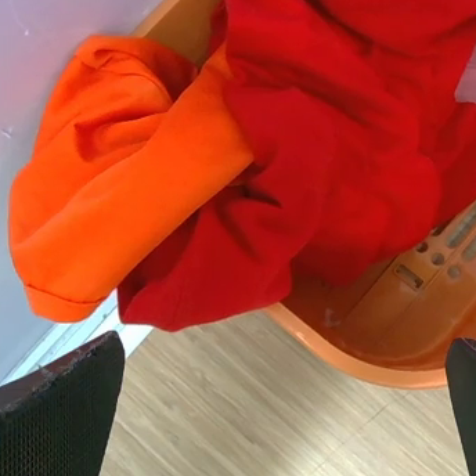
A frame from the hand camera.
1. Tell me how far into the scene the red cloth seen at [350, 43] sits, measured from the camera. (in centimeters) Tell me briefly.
Around 35.3 cm.
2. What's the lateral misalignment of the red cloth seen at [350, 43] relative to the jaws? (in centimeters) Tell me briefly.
3.8 cm right.
